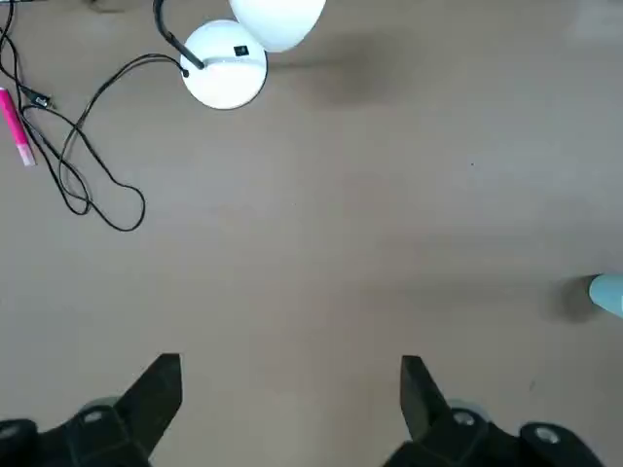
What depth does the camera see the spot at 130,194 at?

That's 633 millimeters.

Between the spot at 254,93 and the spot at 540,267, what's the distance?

557 millimeters

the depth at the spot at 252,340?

Maybe 651 millimeters.

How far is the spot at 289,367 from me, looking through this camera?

The camera is 654 millimeters from the spot at 289,367.

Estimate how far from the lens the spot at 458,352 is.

The depth is 648 millimeters.

